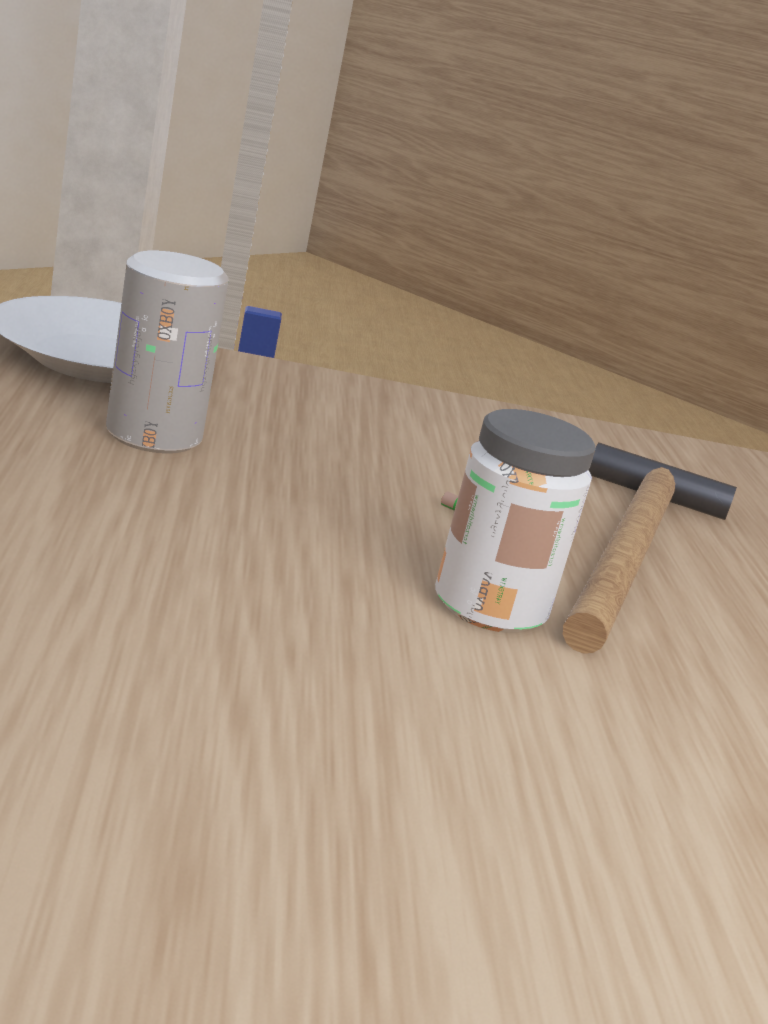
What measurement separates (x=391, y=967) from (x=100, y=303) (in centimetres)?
71.0

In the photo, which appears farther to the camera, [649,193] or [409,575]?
[649,193]

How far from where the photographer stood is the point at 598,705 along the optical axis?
62.8cm

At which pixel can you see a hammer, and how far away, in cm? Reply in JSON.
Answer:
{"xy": [634, 535], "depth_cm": 78.4}

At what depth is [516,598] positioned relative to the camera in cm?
66.3

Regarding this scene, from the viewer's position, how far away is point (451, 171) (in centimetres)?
409.4

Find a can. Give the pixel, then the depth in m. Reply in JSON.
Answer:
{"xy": [165, 351], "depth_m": 0.771}

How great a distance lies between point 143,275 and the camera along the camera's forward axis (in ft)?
2.48

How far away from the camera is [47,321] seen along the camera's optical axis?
971 mm

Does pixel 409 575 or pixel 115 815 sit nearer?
pixel 115 815

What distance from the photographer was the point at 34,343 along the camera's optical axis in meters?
0.93

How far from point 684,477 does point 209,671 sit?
0.47 metres

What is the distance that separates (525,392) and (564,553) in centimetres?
285.5

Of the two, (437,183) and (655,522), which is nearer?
(655,522)

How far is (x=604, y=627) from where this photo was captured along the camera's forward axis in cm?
66.5

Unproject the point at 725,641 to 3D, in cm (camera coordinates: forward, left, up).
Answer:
(72.9, -20.7, -7.9)

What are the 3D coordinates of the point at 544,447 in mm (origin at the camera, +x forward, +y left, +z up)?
(633, -84, 34)

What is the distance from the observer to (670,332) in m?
3.75

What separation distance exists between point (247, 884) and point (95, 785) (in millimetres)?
79
